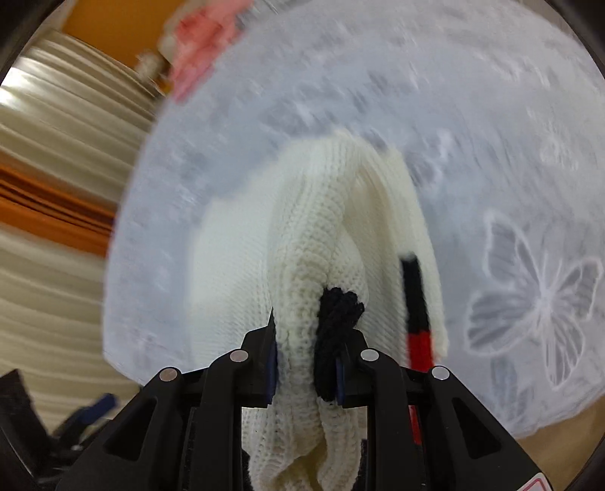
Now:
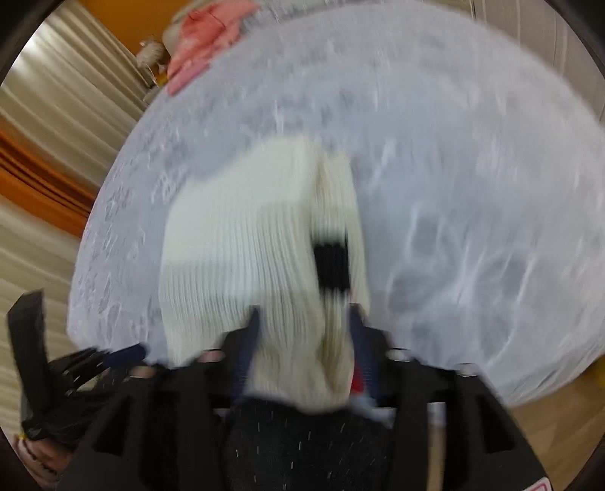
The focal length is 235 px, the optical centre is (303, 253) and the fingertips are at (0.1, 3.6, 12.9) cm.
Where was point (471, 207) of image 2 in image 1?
[545, 208]
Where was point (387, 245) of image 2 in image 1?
[462, 264]
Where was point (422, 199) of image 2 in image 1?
[494, 202]
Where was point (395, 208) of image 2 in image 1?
[466, 216]
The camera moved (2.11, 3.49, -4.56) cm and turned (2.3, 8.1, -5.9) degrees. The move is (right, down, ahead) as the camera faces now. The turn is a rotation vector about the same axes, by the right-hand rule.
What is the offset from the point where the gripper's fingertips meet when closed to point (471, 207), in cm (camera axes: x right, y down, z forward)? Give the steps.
Same point in image 1: (545, 208)
Lens distortion: too large to triangulate
Depth ≈ 19.3 cm
Right of the camera ≈ 17.2 cm
Down from the camera ≈ -4.8 cm
From the fingertips = (right, down, depth) − fingertips = (17.2, -4.8, 19.3) − (0.1, 3.6, 12.9) = (17.1, -8.4, 6.4) cm
Would closing now pinch that exact spot? no
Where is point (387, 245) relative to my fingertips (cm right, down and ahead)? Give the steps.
Same point in image 1: (462, 264)
Lens distortion: too large to triangulate
Depth ≈ 21.5 cm
Right of the camera ≈ 8.0 cm
Down from the camera ≈ -0.8 cm
From the fingertips = (right, down, depth) − fingertips = (8.0, -0.8, 21.5) − (0.1, 3.6, 12.9) = (7.9, -4.4, 8.6) cm
Would closing now pinch that exact spot? no
